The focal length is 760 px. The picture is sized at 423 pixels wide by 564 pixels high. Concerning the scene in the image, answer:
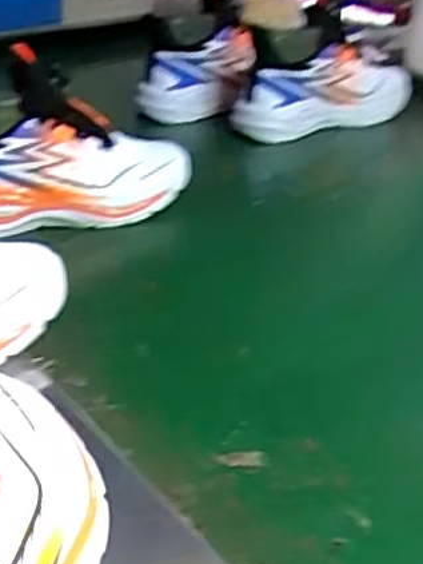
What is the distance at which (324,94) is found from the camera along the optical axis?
937 millimetres

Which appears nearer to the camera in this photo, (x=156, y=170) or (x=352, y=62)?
(x=156, y=170)

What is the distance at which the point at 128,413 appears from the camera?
51.6cm

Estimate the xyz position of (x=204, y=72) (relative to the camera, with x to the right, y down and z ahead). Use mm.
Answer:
(-11, -252, 988)

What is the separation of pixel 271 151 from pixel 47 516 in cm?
71.6

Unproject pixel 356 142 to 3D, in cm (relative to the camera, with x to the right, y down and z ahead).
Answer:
(17.1, -16.2, 97.2)

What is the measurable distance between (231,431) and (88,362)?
0.13m

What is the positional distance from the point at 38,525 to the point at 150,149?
54.6cm

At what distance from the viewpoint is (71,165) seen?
729mm

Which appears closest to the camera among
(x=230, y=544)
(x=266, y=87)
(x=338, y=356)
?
(x=230, y=544)

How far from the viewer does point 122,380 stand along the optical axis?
0.54 metres

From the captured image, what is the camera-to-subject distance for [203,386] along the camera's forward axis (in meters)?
0.55

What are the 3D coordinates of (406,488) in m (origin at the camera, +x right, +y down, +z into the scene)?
(0.118, 0.126, 0.465)

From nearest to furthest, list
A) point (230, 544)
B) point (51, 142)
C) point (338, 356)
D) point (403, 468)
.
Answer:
point (230, 544) < point (403, 468) < point (338, 356) < point (51, 142)

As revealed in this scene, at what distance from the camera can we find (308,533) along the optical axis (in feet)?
1.43

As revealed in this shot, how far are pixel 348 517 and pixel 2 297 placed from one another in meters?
0.26

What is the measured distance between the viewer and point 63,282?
519 mm

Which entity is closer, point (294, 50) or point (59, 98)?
point (59, 98)

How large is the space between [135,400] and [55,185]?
285 millimetres

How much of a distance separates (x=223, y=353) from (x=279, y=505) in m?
0.15

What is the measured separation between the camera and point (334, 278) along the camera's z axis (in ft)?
2.42

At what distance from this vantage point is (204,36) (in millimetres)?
992

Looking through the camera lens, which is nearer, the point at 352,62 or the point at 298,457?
the point at 298,457
